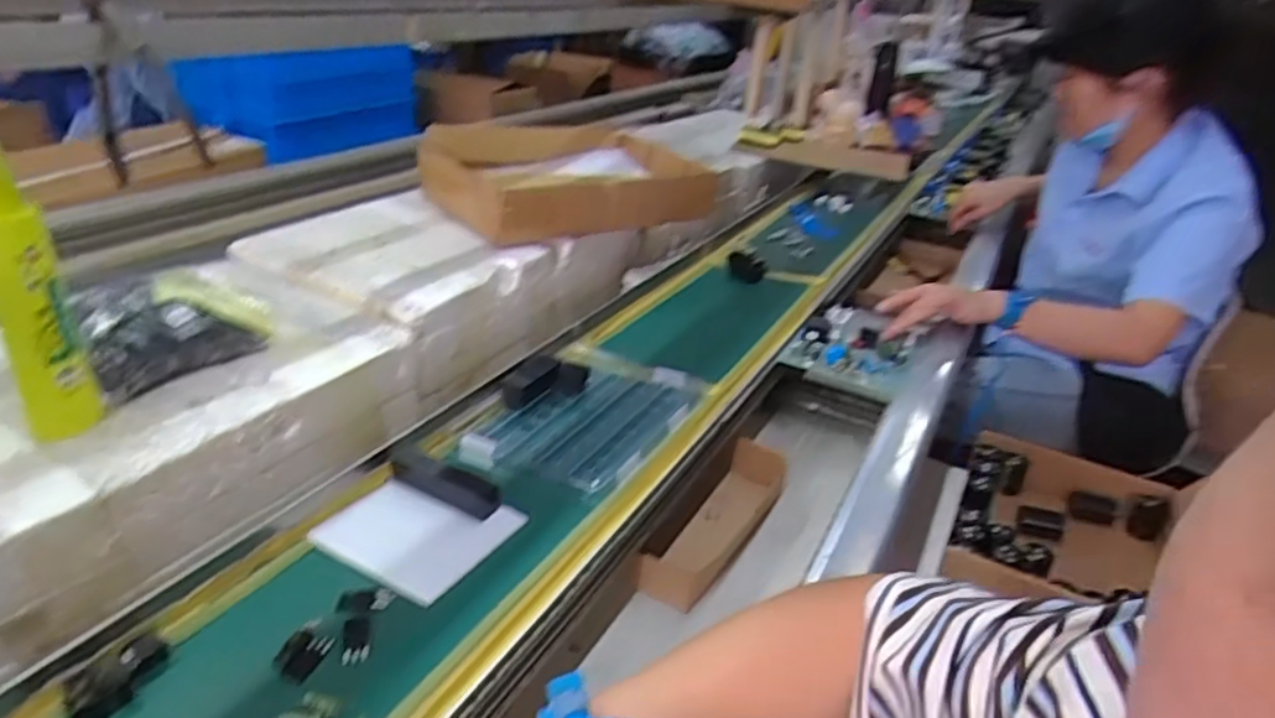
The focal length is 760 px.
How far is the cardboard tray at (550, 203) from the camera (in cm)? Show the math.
Edge pixels: (421, 181), (721, 190)
True size: about 44.3 cm
Size in the image = sqrt((721 - 421)^2 + (190 - 181)^2) = 300 px
Depth = focal length * true size / size in the image = 760 * 44.3 / 300 = 112.2 cm
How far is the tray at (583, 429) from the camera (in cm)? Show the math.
Edge pixels: (456, 455), (711, 385)
True size: about 25.4 cm
Size in the image = sqrt((711 - 456)^2 + (455 - 385)^2) = 264 px
Depth = focal length * true size / size in the image = 760 * 25.4 / 264 = 73.1 cm
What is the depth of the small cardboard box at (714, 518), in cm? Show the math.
Edge pixels: (776, 450), (651, 598)
True size: about 19.4 cm
Size in the image = sqrt((776 - 651)^2 + (598 - 450)^2) = 194 px
Depth = focal length * true size / size in the image = 760 * 19.4 / 194 = 76.0 cm
